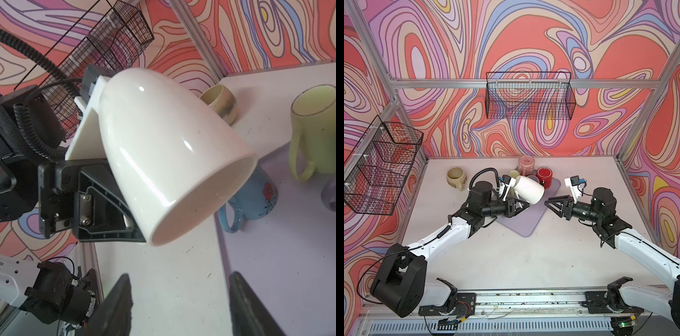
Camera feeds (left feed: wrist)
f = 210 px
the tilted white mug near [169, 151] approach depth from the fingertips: 0.042 m
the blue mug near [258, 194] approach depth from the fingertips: 0.209 m
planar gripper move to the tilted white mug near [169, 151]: Left: 0.002 m / up: 0.041 m
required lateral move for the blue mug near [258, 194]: Right
